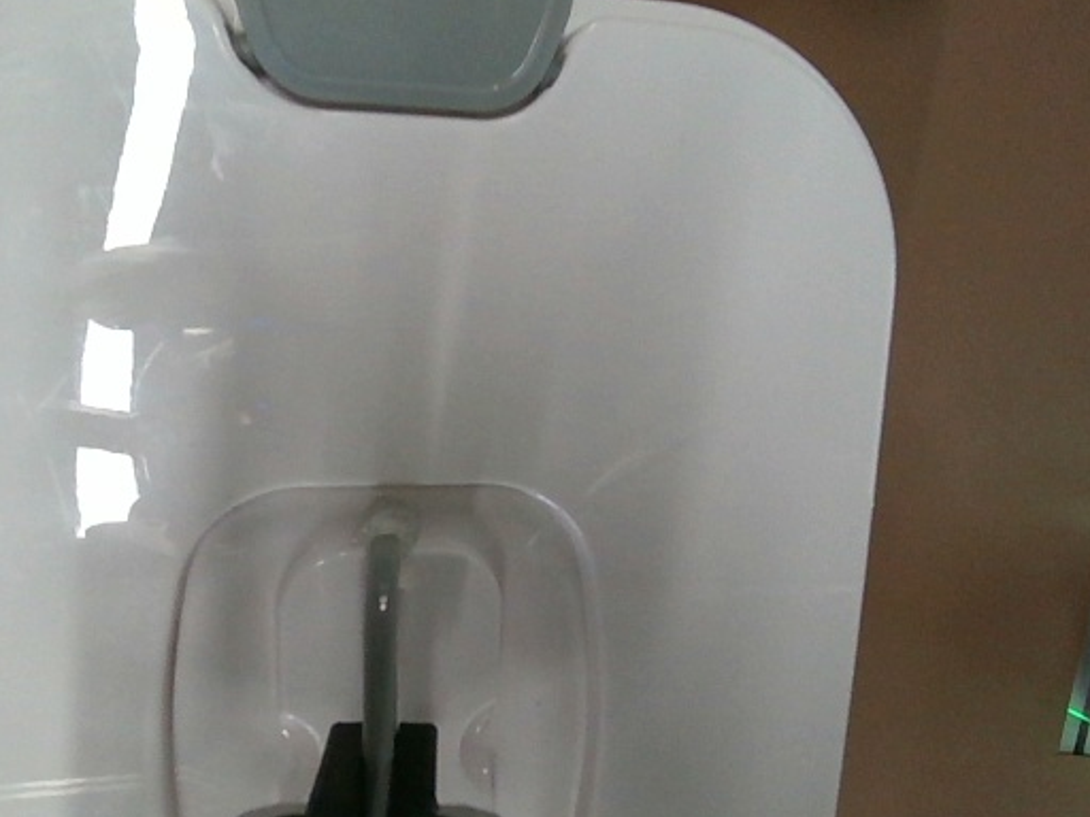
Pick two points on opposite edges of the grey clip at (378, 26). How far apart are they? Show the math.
True size ≈ 6.0 cm
Edge pixels: (235, 17), (562, 38)
Size in the image = √((562 - 235)² + (38 - 17)²) = 328 px
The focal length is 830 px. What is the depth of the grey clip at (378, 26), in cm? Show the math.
Depth = focal length × true size / size in the image = 830 × 6.0 / 328 = 15.2 cm
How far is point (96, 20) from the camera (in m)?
0.142
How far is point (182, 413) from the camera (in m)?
0.171
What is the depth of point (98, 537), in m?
0.173
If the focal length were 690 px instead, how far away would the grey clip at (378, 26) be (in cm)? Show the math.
Depth = focal length × true size / size in the image = 690 × 6.0 / 328 = 12.6 cm
